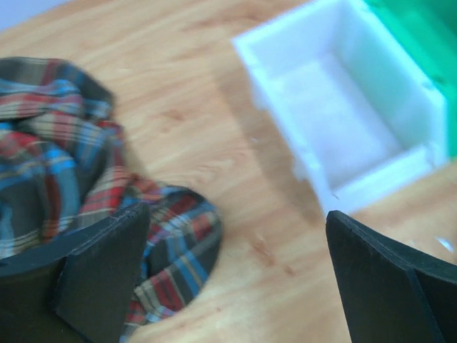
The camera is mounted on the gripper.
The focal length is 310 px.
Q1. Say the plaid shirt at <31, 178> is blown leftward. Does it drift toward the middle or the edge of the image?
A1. the edge

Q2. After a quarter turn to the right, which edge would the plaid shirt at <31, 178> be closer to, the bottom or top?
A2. top

